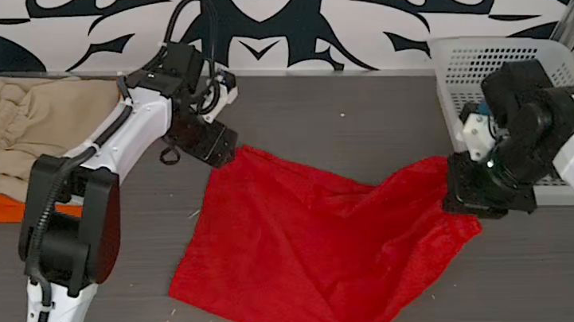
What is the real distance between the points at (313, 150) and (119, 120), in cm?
46.1
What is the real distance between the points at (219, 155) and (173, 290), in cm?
22.1
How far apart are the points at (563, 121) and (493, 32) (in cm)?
73.1
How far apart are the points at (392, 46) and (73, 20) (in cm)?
64.8
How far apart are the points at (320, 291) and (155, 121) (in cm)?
37.3
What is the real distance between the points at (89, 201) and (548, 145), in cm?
44.9
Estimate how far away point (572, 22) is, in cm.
117.5
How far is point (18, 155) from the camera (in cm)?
102.5
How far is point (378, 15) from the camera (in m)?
1.19
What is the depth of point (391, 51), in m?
1.24
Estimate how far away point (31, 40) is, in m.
1.22
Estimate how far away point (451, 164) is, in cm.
72.1
